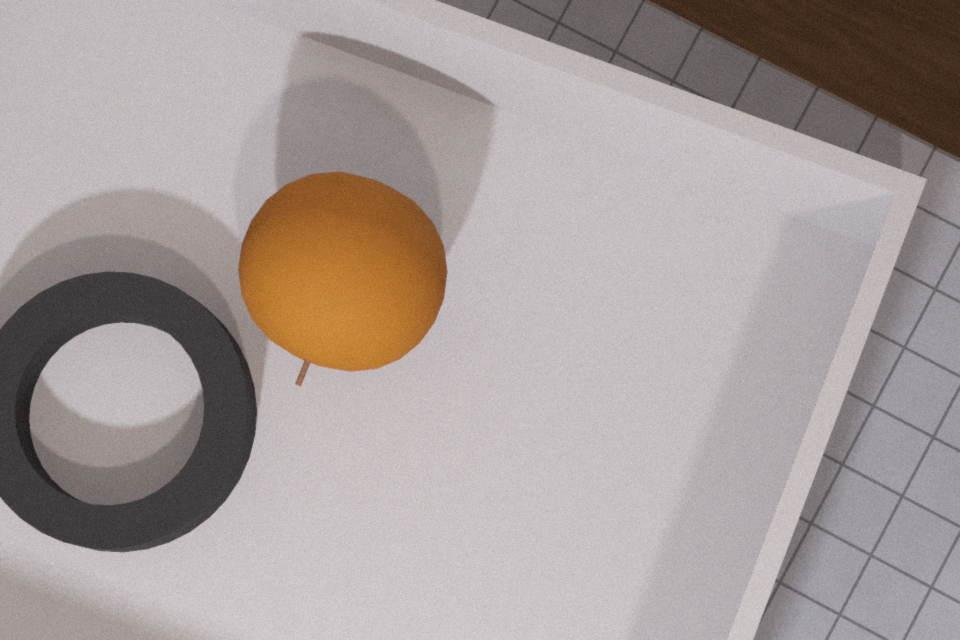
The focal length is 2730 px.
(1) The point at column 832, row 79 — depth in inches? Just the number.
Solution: 71.7
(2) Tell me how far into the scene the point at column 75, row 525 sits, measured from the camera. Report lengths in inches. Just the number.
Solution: 42.4
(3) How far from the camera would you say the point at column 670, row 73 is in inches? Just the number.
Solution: 43.7
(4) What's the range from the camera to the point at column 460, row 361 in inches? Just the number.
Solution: 43.2
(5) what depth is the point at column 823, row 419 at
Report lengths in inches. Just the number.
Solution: 38.1
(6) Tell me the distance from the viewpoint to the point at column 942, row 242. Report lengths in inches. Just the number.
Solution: 43.0
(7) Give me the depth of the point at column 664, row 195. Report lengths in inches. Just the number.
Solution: 43.3
